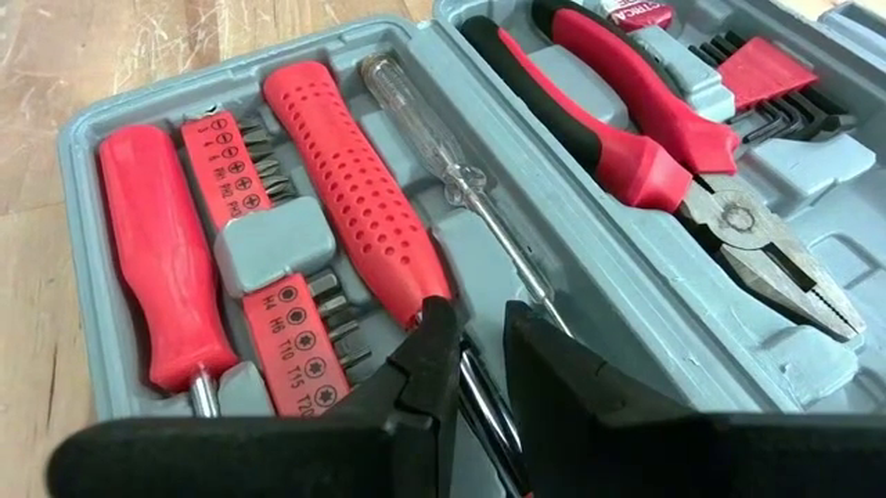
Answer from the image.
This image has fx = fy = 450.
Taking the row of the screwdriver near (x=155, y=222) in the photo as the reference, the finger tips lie below it.
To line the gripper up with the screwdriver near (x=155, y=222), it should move 85 mm left and 22 mm up.
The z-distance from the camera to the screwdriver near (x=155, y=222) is 115 mm.
